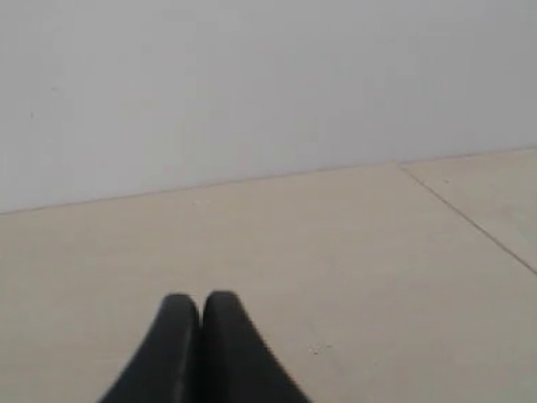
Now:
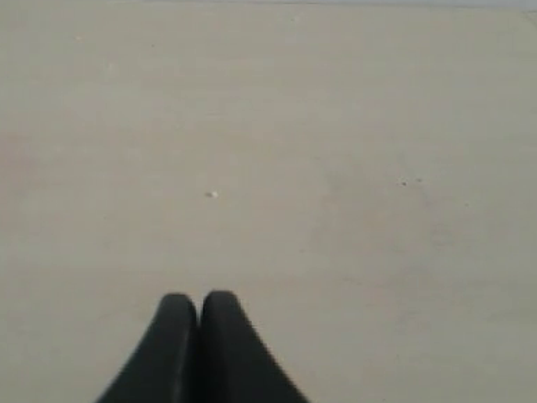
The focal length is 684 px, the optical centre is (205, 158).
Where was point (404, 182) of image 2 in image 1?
[315, 351]
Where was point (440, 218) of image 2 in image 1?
[353, 383]
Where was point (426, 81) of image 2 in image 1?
[322, 244]
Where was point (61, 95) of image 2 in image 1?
out of view
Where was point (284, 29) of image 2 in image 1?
[187, 215]
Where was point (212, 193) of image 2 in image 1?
hidden
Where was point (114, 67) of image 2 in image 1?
[26, 282]
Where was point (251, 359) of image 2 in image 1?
on the gripper
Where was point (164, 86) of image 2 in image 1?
[77, 293]
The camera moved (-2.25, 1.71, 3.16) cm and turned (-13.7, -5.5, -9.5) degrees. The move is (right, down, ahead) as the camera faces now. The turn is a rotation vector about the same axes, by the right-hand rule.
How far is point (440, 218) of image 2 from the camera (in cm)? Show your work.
Same point in image 1: (353, 383)
Lens distortion: small
Corrected for the turn = (353, 383) rotated by (13.7, 5.5, 9.5) degrees = (389, 241)
Parallax in x = 389 - 440 = -51 px
Pixels from centre = 389 - 205 = 184 px
Depth = (focal length · move right - pixels from centre · move ahead) / parallax = (684 · (-2.25) - 184 · 3.16) / (-51) = (-1539 - 581.44) / (-51) = -2120.44 / (-51) = 41.6 cm
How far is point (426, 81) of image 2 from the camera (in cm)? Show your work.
Same point in image 1: (322, 244)
Lens distortion: small
Corrected for the turn = (322, 244) rotated by (13.7, 5.5, 9.5) degrees = (388, 104)
Parallax in x = 388 - 426 = -38 px
Pixels from centre = 388 - 205 = 183 px
Depth = (focal length · move right - pixels from centre · move ahead) / parallax = (684 · (-2.25) - 183 · 3.16) / (-38) = (-1539 - 578.28) / (-38) = -2117.28 / (-38) = 55.7 cm
